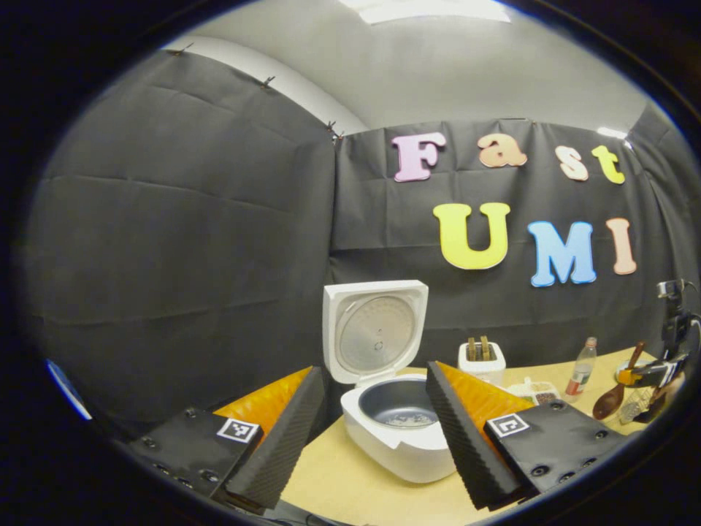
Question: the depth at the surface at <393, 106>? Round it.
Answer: 94 inches

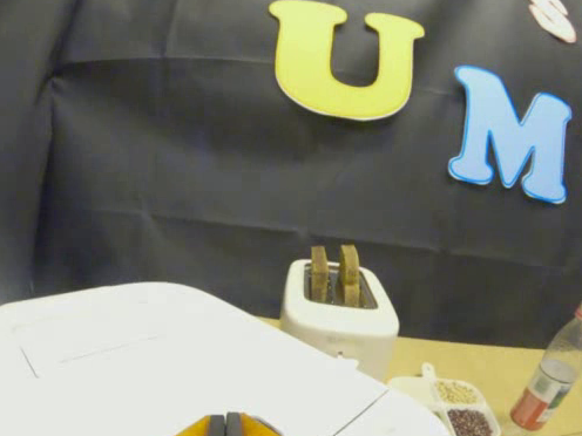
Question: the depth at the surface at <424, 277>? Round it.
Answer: 31 inches

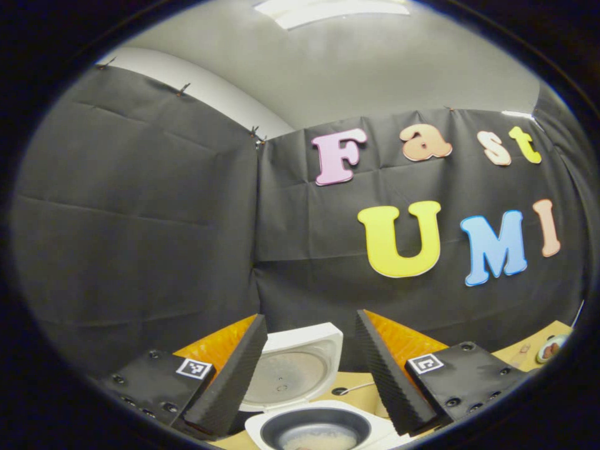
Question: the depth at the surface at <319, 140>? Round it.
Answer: 42 inches

